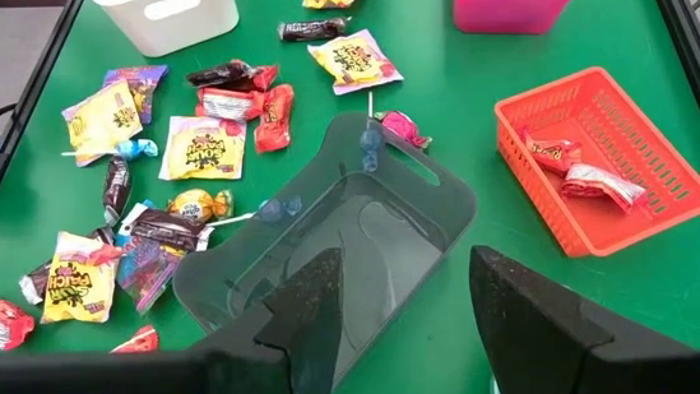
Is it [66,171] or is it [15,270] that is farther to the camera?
[66,171]

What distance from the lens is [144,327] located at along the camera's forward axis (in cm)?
35.5

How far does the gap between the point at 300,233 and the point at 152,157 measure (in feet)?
0.595

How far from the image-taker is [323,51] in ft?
1.505

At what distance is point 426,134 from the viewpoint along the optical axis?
42.0 cm

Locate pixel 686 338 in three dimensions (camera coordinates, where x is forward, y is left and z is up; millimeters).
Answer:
(314, -265, -112)

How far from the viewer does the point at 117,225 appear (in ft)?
1.297

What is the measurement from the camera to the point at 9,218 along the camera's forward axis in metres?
0.418

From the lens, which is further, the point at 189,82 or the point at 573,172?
the point at 189,82

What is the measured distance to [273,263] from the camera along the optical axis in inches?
14.68

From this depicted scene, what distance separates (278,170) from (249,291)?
122mm

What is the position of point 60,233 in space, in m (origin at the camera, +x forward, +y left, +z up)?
(0.374, 0.255, -0.033)

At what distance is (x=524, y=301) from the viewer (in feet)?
0.253

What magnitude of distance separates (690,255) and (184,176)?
18.25 inches

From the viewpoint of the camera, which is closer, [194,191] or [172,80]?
[194,191]

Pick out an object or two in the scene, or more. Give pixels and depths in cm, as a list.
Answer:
- grey bin [339,228]: 38.2 cm

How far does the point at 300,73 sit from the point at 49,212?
290 mm

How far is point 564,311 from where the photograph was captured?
7.1cm
